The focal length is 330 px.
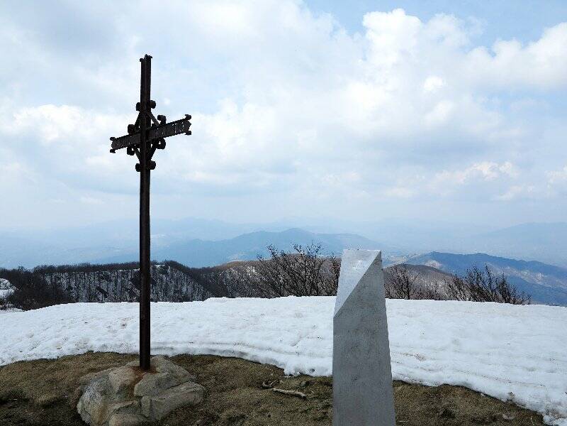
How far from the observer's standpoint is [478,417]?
18.3 ft

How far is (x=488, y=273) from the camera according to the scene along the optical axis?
93.3 ft

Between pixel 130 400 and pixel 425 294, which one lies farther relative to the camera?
pixel 425 294

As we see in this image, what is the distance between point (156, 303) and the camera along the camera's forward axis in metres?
15.5

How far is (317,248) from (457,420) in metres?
28.7

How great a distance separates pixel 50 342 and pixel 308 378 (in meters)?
8.78

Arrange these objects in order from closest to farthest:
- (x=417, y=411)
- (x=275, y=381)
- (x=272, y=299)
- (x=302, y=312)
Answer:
(x=417, y=411)
(x=275, y=381)
(x=302, y=312)
(x=272, y=299)

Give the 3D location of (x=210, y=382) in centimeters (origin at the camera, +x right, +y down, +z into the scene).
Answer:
(-162, 374, 740)

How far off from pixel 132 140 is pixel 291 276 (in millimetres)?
25642

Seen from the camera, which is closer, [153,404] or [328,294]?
[153,404]

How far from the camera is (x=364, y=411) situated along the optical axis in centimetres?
405

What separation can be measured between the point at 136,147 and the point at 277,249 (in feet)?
99.7

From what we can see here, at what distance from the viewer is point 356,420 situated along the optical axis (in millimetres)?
4062

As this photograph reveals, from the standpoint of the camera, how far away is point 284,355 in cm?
844

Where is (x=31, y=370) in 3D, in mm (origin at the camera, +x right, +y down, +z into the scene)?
(-6820, 4249, 9047)

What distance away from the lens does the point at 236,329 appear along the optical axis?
416 inches

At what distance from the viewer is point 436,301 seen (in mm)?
13141

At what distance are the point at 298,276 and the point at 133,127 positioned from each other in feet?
85.1

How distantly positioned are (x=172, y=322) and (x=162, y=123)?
738 cm

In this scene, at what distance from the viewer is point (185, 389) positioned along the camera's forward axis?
21.9ft

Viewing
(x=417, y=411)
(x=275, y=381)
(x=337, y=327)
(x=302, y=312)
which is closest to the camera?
(x=337, y=327)

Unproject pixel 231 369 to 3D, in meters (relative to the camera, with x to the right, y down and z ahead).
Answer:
(-1.27, 3.80, 8.12)

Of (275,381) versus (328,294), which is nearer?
(275,381)
